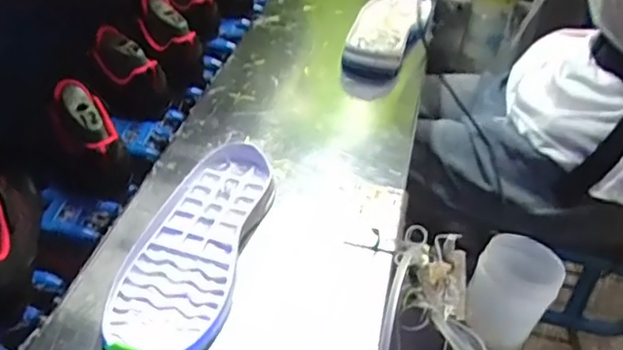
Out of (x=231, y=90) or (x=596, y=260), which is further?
(x=596, y=260)

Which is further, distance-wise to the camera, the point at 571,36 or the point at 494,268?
the point at 571,36

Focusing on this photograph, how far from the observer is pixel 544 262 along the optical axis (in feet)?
1.846

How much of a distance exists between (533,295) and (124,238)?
35.4 cm

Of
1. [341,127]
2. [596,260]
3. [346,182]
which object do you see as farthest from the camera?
[596,260]

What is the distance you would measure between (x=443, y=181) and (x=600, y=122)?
0.209 m

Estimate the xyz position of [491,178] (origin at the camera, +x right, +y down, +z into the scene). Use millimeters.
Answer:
(243, 5, 854)

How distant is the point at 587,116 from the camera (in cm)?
80.8

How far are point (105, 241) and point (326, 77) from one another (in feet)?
1.195

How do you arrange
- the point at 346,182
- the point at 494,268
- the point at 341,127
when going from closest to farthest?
the point at 494,268, the point at 346,182, the point at 341,127

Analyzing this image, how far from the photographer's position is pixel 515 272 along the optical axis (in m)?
0.546

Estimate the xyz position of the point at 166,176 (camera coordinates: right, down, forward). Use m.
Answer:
(-0.140, 0.002, 0.595)

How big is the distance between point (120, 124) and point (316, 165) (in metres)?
0.231

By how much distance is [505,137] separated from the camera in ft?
2.840

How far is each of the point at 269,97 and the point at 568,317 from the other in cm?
58.3

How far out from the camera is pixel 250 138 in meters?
0.647

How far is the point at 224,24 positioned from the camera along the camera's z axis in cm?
90.3

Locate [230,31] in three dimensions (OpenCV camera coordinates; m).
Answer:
(-0.118, -0.209, 0.913)

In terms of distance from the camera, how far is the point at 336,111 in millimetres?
719

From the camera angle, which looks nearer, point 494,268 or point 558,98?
point 494,268

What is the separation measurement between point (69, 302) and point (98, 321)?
0.035 metres

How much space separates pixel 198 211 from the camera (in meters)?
0.535

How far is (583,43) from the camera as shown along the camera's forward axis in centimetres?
88.2
